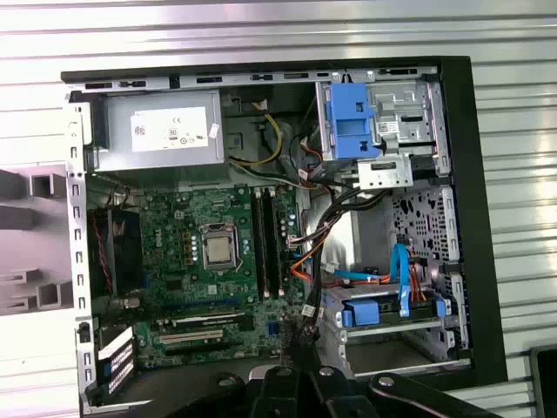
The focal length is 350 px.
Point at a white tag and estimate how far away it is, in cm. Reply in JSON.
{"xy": [308, 311], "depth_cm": 43.0}
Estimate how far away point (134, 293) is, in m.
0.47
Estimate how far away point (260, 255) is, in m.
0.49
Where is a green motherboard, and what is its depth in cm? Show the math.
Position in the image: (221, 293)
Opposite edges: (209, 190), (222, 359)
Size in pixels = √((222 − 209)² + (359 − 190)²) = 169 px
True size ≈ 24.0 cm
Depth = focal length × true size ÷ size in pixels = 350 × 24.0 ÷ 169 = 49.7 cm
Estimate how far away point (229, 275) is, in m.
0.50
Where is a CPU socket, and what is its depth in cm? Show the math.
Position in the image: (218, 235)
Opposite edges: (217, 224), (220, 269)
Size in pixels = √((220 − 217)² + (269 − 224)²) = 45 px
True size ≈ 6.5 cm
Depth = focal length × true size ÷ size in pixels = 350 × 6.5 ÷ 45 = 50.6 cm
